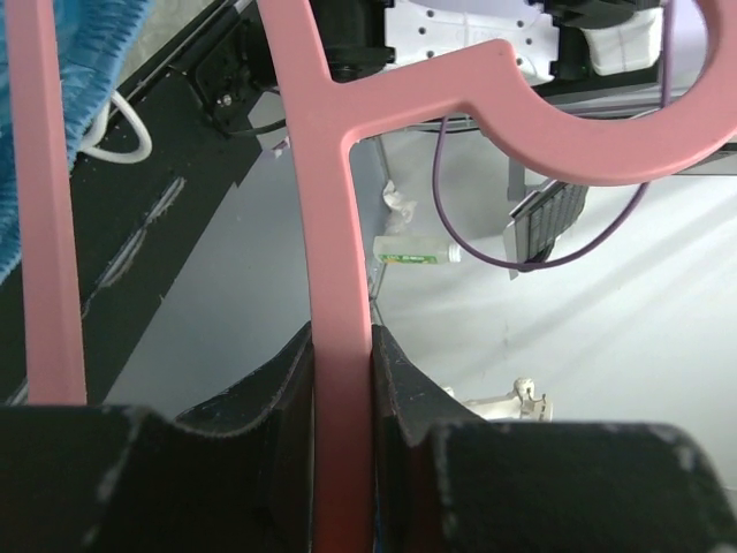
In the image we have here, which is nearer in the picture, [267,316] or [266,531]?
[266,531]

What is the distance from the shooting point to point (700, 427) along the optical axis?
1501mm

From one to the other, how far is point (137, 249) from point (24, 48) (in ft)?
0.754

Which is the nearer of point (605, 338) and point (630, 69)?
point (630, 69)

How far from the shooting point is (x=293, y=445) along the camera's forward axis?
0.272 feet

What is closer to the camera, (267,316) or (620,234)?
(267,316)

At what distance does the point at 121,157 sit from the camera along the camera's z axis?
1.023ft

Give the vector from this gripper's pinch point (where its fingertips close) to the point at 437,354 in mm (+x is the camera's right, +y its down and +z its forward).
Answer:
(255, 248, 1454)

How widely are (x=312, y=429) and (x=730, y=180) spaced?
1.082 m

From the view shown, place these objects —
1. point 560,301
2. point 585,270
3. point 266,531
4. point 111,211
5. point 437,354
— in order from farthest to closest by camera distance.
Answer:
1. point 437,354
2. point 560,301
3. point 585,270
4. point 111,211
5. point 266,531

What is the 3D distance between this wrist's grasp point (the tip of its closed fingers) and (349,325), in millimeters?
33

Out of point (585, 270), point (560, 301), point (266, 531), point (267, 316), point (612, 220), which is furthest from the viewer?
point (560, 301)

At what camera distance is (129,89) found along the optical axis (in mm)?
334

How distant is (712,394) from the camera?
137.8 cm

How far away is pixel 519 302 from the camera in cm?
132.1

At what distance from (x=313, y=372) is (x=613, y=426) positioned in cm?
8.5

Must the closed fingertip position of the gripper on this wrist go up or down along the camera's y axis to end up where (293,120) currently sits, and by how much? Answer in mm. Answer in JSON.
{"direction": "up", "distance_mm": 62}

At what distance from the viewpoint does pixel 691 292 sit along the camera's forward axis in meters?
1.114

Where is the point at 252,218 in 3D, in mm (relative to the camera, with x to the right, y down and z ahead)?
(-123, -66, 486)

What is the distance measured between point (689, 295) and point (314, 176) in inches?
51.19

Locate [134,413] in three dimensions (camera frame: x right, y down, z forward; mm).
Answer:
(-19, 11, 36)

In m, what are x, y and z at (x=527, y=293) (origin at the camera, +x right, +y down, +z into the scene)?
(0.459, 0.039, 1.283)

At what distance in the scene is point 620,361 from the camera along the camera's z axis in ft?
4.558

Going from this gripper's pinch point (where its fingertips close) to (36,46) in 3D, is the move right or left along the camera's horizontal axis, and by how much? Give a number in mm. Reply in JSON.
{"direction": "left", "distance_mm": 90}

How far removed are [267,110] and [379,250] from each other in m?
0.428

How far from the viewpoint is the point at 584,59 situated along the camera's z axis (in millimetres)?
465

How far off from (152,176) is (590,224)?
3.184ft
